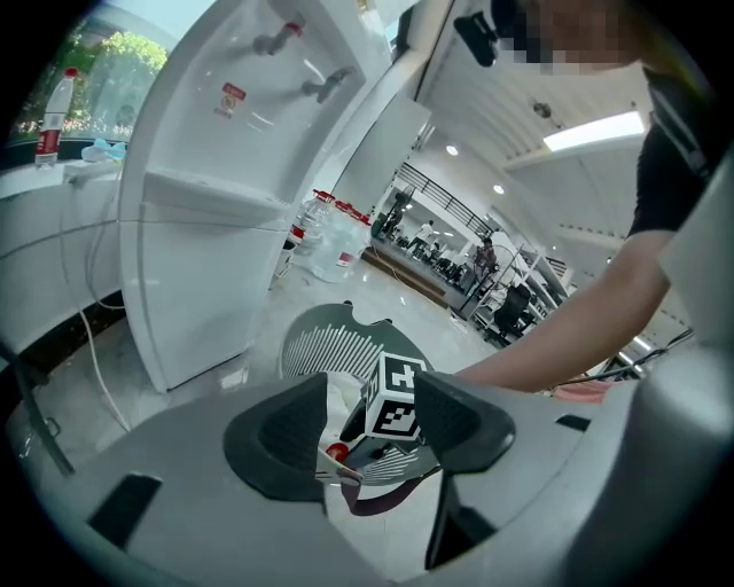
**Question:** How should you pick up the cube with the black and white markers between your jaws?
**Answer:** Grip opposite faces, gently but firmly.

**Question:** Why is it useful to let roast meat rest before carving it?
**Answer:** It helps keep the juices in.

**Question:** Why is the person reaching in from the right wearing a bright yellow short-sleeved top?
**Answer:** The person's sleeve is actually black, not bright yellow.

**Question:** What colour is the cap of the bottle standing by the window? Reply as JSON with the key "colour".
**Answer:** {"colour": "red"}

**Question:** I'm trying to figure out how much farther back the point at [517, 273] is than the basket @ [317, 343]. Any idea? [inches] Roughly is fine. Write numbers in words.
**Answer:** One hundred one inches

